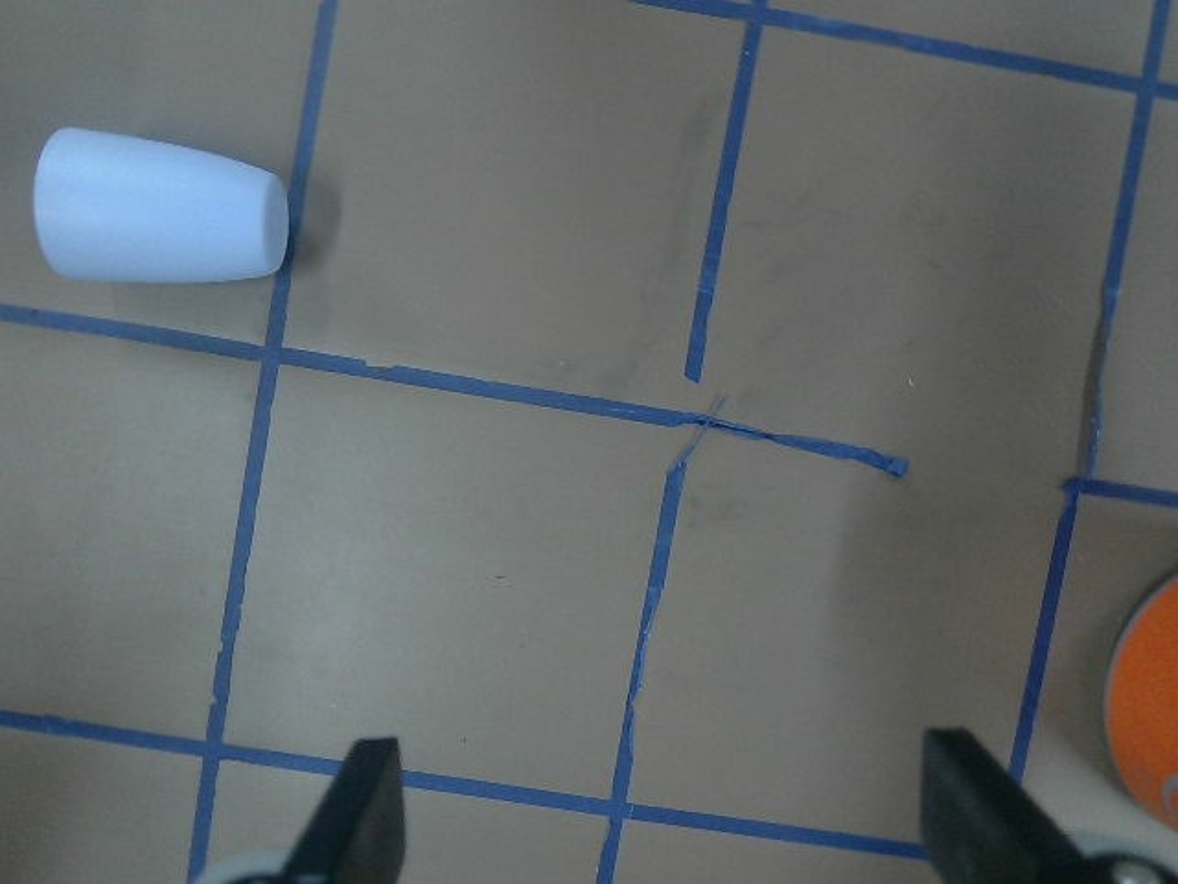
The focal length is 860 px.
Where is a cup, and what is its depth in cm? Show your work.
Location: (129, 210)
Opposite edges: (151, 280), (170, 143)
Size in pixels = √((170 - 151)² + (280 - 143)²) = 138 px
Real size ≈ 7.1 cm
Depth = focal length · real size / size in pixels = 860 · 7.1 / 138 = 44.2 cm
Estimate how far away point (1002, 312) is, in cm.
50.9
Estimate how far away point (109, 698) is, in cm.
51.0
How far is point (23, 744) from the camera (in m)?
0.510
